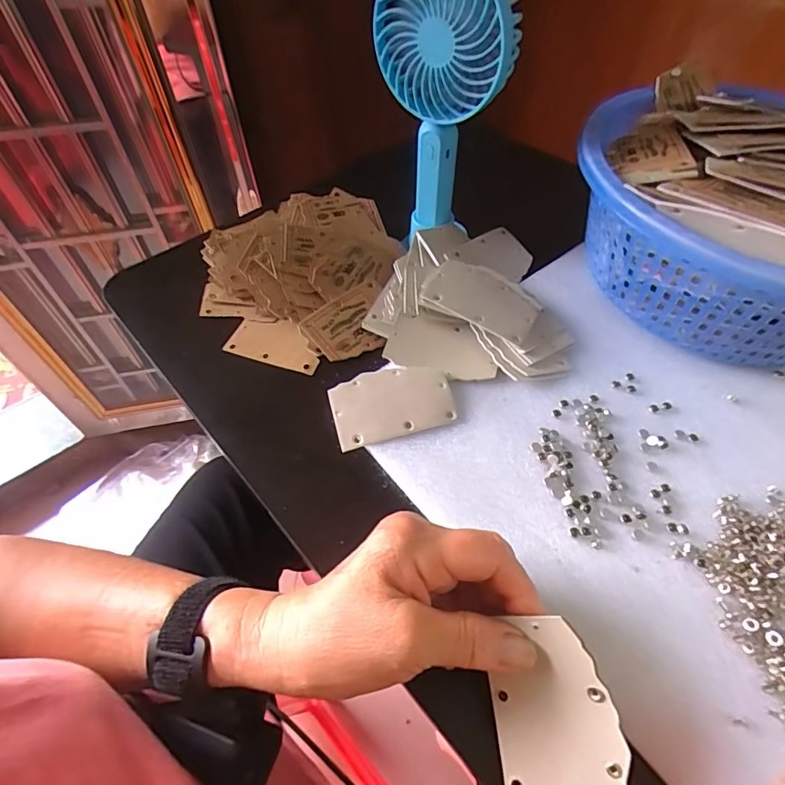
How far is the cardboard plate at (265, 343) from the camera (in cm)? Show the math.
Edge pixels: (230, 336), (319, 362)
Physical span ≈ 7.5 cm
Span in pixels = √((319 - 230)² + (362 - 336)²) = 93 px
Focal length ≈ 480 px
Depth = focal length × physical span / span in pixels = 480 × 7.5 / 93 = 38.7 cm
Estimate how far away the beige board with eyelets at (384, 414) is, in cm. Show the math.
Edge pixels: (332, 418), (449, 386)
Physical span ≈ 8.6 cm
Span in pixels = √((449 - 332)² + (418 - 386)²) = 121 px
Depth = focal length × physical span / span in pixels = 480 × 8.6 / 121 = 34.1 cm
